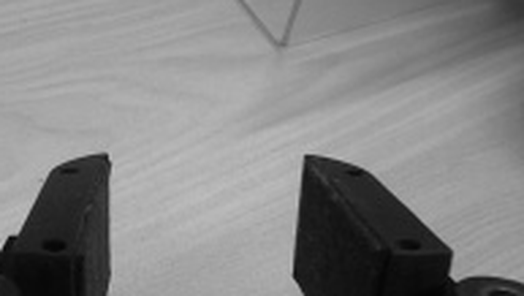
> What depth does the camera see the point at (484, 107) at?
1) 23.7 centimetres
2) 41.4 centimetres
1
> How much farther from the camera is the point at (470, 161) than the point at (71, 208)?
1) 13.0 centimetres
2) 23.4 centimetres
1
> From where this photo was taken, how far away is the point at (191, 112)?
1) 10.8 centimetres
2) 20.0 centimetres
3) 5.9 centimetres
2
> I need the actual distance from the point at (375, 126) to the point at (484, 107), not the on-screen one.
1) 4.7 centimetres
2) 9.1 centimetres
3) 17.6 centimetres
1
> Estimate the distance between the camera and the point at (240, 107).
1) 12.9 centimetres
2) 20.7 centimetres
2
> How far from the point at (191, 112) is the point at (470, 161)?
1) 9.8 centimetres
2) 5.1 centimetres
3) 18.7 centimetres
1
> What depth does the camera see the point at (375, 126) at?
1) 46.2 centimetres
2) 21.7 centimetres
2
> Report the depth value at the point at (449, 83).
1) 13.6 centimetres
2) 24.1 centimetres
2
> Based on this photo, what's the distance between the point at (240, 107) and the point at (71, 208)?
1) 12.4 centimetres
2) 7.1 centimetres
1
